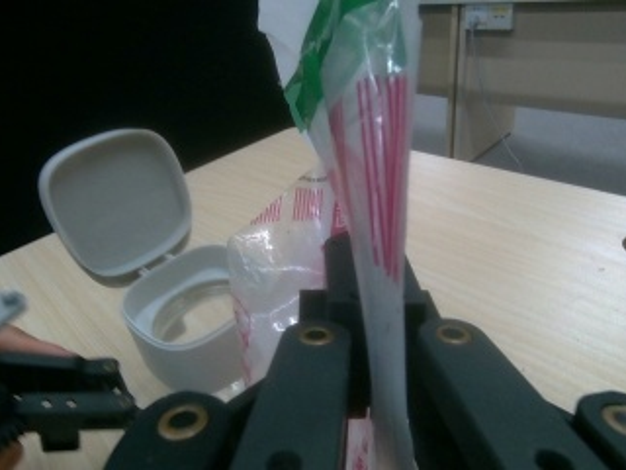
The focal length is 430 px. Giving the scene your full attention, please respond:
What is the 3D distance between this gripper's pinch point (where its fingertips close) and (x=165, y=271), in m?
0.179

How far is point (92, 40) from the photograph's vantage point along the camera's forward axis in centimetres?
65.7

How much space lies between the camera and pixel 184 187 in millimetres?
266

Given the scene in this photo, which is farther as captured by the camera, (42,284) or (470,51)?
(470,51)

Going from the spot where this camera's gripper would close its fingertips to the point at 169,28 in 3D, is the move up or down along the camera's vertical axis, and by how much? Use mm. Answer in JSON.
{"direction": "up", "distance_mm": 360}

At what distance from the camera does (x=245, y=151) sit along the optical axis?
67.0 cm

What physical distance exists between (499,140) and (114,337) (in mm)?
2088

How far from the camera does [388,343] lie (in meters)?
0.072

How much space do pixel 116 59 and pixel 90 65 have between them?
0.041 metres

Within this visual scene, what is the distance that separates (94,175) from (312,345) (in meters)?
0.196

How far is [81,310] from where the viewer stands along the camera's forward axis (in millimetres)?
394

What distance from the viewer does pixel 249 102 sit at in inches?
34.67

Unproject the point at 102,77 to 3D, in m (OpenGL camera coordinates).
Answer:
(-0.337, 0.253, -0.682)

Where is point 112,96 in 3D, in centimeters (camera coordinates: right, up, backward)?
(-33.0, 22.7, -70.1)

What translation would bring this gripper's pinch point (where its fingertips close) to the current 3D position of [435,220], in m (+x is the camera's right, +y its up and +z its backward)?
(0.118, 0.022, -0.332)

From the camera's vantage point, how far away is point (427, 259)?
393 millimetres

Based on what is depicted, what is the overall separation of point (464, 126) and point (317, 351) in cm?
189.9

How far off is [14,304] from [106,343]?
0.654ft

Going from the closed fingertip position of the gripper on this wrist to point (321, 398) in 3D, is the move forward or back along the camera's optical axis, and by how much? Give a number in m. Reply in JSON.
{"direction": "back", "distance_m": 0.055}

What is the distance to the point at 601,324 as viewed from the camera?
305 mm

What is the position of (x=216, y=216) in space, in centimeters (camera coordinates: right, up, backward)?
(-11.5, 2.2, -51.1)

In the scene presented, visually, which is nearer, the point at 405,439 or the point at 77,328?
the point at 405,439

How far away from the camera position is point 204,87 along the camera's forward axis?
2.637 ft

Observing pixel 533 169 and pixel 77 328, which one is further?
pixel 533 169

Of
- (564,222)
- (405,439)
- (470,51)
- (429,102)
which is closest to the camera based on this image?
(405,439)

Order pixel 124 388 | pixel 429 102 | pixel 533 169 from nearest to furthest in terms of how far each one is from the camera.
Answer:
1. pixel 124 388
2. pixel 533 169
3. pixel 429 102

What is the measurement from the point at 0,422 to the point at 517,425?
0.725ft
